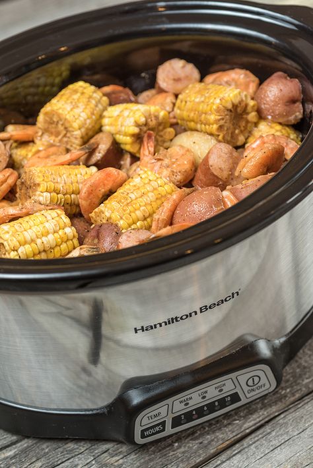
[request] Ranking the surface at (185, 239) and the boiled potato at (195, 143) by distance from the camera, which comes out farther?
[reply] the boiled potato at (195, 143)
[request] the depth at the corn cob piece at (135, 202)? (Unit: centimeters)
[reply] roughly 71.8cm
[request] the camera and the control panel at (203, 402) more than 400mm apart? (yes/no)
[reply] yes
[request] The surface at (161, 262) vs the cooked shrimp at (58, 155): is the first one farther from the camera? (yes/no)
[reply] no
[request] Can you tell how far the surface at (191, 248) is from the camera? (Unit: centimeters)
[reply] roughly 61.0cm
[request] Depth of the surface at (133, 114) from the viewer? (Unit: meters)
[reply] roughly 0.786m
